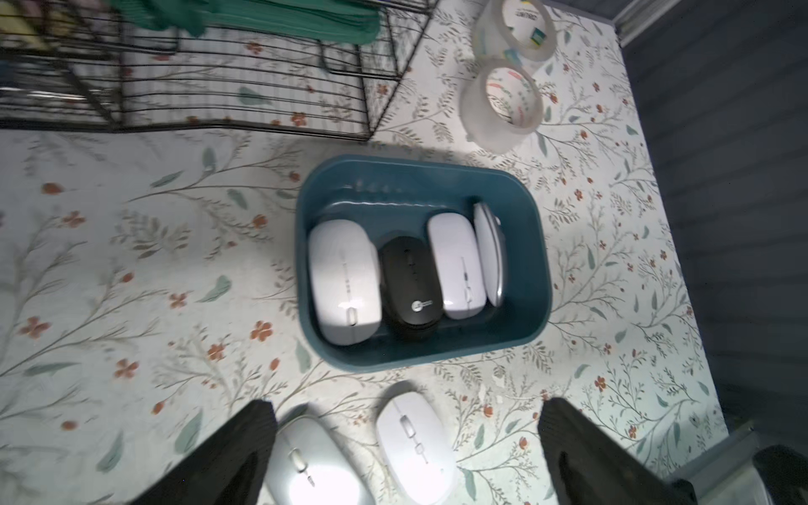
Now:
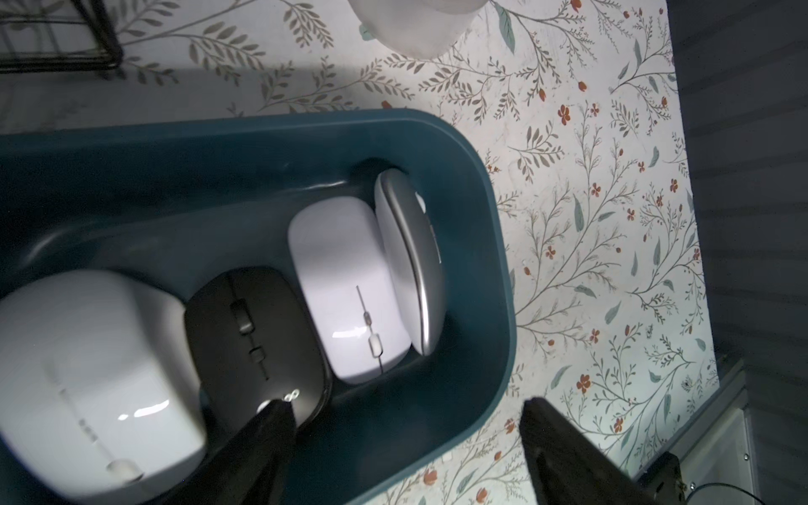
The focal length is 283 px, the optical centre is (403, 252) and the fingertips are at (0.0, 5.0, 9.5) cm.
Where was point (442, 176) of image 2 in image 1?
[512, 209]
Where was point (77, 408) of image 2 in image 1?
[347, 274]
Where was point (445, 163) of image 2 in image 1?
[513, 201]
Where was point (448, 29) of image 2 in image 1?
[513, 141]
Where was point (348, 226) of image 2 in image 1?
[458, 228]
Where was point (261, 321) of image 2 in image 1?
[417, 261]
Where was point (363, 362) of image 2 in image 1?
[460, 304]
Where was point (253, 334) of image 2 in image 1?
[413, 266]
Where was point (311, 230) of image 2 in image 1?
[439, 225]
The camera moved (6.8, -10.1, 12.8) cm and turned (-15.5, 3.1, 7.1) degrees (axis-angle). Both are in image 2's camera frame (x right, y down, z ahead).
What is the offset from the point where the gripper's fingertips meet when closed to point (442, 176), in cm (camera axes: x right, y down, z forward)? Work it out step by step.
In image 1: (512, 209)
Lens distortion: small
Corrected for the turn = (512, 209) rotated by (15.5, -3.1, -7.1) degrees = (492, 113)
Parallax in y = 113 - 176 = -63 px
Pixels from centre = 113 - 252 = -139 px
Depth = (focal length · move down - pixels from centre · move ahead) / parallax = (283 · (-10.1) - (-139) · 12.8) / (-63) = (-2858.3 - (-1779.2)) / (-63) = -1079.1 / (-63) = 17.1 cm
Right of the camera ≈ 2.4 cm
Down from the camera ≈ -4.3 cm
Offset = (right, down, depth) - fingertips = (2.4, -4.3, 17.1) - (0.0, 5.0, 9.5) = (2.4, -9.3, 7.6) cm
Between the fingers? no
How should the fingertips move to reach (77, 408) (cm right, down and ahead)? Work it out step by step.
In image 1: (347, 274)
Lens distortion: small
Corrected for the turn = (347, 274) rotated by (15.5, -3.1, -7.1) degrees = (328, 205)
Parallax in x = 328 - 77 = 251 px
Pixels from centre = 328 - 403 = -75 px
Depth = (focal length · move right - pixels from centre · move ahead) / parallax = (283 · 6.8 - (-75) · 12.8) / 251 = (1924.4 - (-960)) / 251 = 2884.4 / 251 = 11.5 cm
Right of the camera ≈ -13.3 cm
Down from the camera ≈ 6.0 cm
Offset = (right, down, depth) - fingertips = (-13.3, 6.0, 11.5) - (0.0, 5.0, 9.5) = (-13.3, 1.0, 2.0) cm
Between the fingers? no
